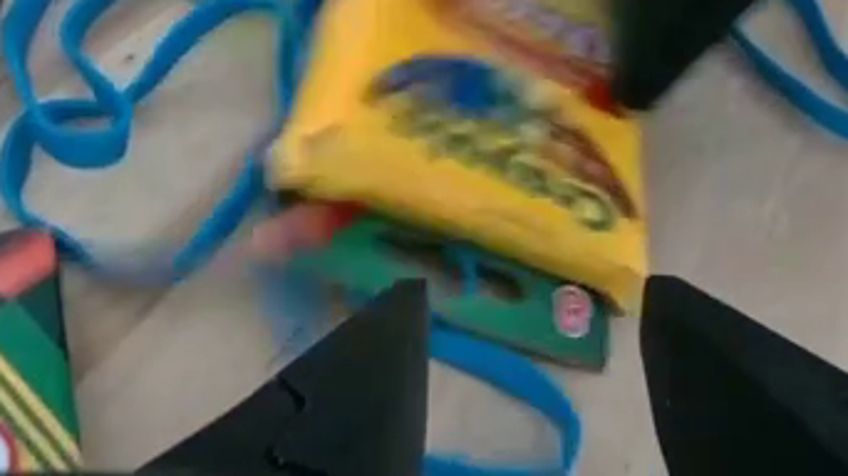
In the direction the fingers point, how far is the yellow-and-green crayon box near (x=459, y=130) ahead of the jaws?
roughly 5.8 centimetres

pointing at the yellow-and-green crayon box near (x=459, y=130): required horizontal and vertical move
left by 1.0 centimetres, up by 0.7 centimetres

